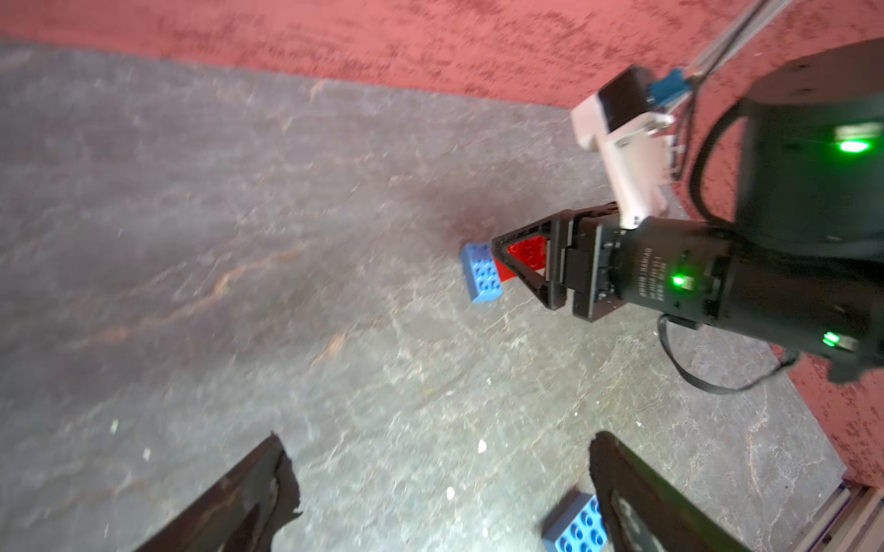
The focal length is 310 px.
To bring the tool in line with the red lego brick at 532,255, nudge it right.
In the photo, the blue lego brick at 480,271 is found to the right of the gripper.
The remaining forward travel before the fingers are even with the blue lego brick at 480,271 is 0.261 m.
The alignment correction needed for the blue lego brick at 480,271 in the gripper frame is 0.049 m to the right and 0.073 m down.
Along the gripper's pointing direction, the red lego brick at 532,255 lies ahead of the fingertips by 0.193 m.
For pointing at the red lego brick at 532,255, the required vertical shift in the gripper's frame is down.
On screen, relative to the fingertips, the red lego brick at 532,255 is higher.
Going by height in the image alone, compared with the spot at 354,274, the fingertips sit lower.
